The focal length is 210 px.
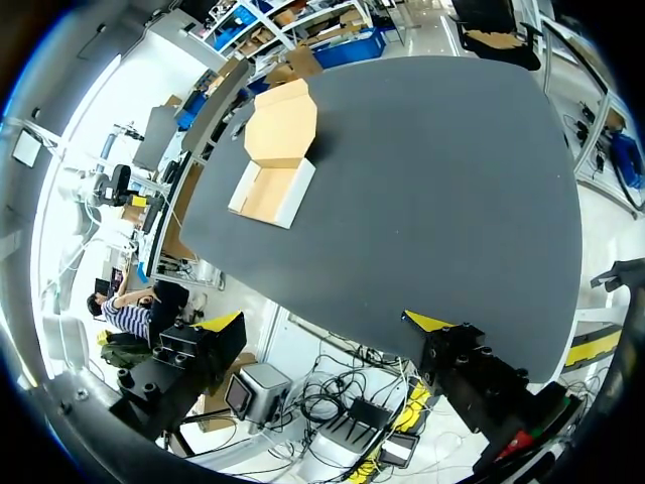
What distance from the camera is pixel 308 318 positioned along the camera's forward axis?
0.34 metres

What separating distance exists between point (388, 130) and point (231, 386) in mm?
1340

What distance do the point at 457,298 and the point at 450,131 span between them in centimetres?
28.0

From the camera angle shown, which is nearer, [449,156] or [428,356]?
[428,356]

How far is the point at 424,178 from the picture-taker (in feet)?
0.97

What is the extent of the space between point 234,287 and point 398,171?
160.9 cm

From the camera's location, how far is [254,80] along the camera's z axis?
225.8cm

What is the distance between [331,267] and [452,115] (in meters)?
0.36

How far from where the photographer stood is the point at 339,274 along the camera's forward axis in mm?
331

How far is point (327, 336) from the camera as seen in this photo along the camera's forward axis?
41.78 inches

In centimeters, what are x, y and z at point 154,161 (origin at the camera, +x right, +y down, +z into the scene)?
(-231.3, -109.6, 203.9)

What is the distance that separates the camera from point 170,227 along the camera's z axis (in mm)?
1378

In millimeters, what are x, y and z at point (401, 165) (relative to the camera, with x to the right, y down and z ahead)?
(128, -128, 324)

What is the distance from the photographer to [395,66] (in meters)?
0.40

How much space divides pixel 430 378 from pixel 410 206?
10.50 inches

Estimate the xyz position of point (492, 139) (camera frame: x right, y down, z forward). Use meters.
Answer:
(0.283, -0.174, 0.244)

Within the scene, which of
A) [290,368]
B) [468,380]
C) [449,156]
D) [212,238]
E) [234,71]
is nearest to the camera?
[468,380]

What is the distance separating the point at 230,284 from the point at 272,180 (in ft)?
4.66

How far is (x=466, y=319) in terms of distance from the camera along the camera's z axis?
217 mm

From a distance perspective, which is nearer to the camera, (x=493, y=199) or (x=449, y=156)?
(x=493, y=199)

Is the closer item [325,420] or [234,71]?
[325,420]

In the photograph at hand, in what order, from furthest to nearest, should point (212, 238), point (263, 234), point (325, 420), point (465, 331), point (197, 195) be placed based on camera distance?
point (325, 420) > point (197, 195) > point (212, 238) > point (263, 234) > point (465, 331)

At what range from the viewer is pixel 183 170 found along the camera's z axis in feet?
4.04
